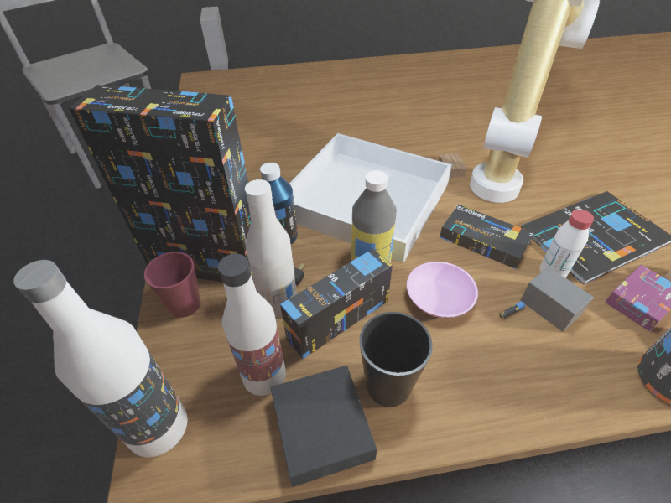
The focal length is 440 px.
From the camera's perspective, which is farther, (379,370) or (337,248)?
(337,248)

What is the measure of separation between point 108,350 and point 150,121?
26.7cm

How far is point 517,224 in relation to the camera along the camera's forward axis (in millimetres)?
802

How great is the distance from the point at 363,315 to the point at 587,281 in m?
0.372

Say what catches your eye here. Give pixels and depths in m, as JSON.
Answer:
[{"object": "battery", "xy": [512, 310], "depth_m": 0.659}, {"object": "box", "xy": [486, 235], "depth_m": 0.743}, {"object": "block", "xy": [456, 163], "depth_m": 0.896}]

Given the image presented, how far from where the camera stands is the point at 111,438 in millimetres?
1287

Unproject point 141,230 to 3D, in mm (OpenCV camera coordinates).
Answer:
(-293, -32, 657)

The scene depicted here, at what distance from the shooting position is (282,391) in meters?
0.548

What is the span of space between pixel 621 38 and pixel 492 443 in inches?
55.94

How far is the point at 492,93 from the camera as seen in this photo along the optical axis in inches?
44.94

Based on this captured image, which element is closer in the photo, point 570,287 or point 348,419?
point 348,419

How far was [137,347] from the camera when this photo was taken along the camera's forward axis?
0.424m

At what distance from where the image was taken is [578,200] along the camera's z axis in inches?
33.25

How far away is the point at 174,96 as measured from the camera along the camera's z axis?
53.1cm

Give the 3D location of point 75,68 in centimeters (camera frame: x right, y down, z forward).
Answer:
(-116.4, -82.2, 195.2)

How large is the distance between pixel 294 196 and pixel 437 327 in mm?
371

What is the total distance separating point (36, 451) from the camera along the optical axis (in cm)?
126.4

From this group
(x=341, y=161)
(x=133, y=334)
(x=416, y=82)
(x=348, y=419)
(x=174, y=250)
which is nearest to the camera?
(x=133, y=334)
